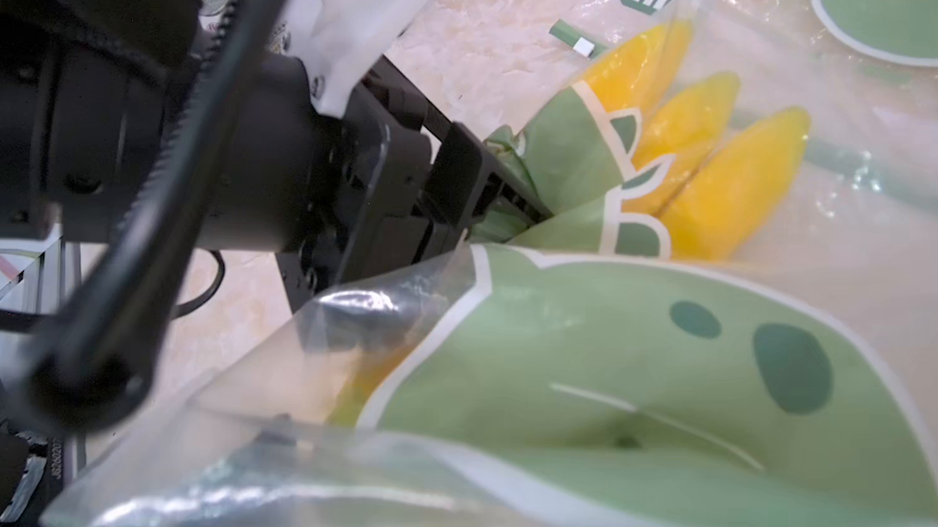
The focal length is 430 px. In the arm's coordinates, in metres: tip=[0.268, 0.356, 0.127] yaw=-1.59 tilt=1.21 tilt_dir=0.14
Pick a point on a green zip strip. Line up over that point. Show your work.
Green zip strip: at (896, 186)
Spot straight below the gripper: (558, 517)
Offset right in the image ≈ 0.170 m
Offset up in the image ≈ 0.108 m
Image right, in the arm's axes = (cos(yaw), sin(yaw)) = (cos(-1.59), sin(-1.59)) = (-0.019, -1.000)
Image up, in the arm's axes = (-sin(yaw), cos(yaw)) = (1.000, -0.019)
Move = offset right · image right + offset up · image up = 0.170 · (-0.019, -1.000) + 0.108 · (1.000, -0.019) = (0.105, -0.172) m
Target = tip + move = (0.268, 0.356) + (0.105, -0.172) = (0.373, 0.184) m
Distance to move = √(0.105² + (-0.172)²) = 0.202 m
Lined up before the move (within 0.02 m)? 0.202 ≥ 0.02, so no
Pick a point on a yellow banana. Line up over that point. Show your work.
Yellow banana: at (727, 199)
Spot straight below the gripper: (558, 517)
Offset right in the image ≈ 0.087 m
Offset up in the image ≈ 0.080 m
Image right, in the arm's axes = (cos(yaw), sin(yaw)) = (cos(-1.59), sin(-1.59)) = (-0.019, -1.000)
Image up, in the arm's axes = (-sin(yaw), cos(yaw)) = (1.000, -0.019)
Move = offset right · image right + offset up · image up = 0.087 · (-0.019, -1.000) + 0.080 · (1.000, -0.019) = (0.078, -0.089) m
Target = tip + move = (0.268, 0.356) + (0.078, -0.089) = (0.346, 0.267) m
Distance to move = √(0.078² + (-0.089)²) = 0.118 m
Lined up before the move (within 0.02 m)? 0.118 ≥ 0.02, so no
